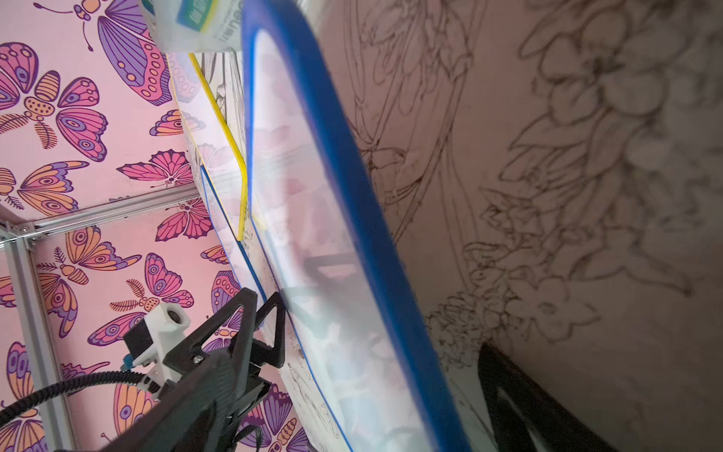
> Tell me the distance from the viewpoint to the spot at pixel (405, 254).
11.6 centimetres
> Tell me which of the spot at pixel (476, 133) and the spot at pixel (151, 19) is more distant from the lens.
the spot at pixel (151, 19)
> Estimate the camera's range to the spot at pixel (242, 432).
24.3 centimetres
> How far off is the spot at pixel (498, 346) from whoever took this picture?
9.1 centimetres
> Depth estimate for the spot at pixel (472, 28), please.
6.7 centimetres
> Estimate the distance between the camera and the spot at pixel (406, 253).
11.5 centimetres
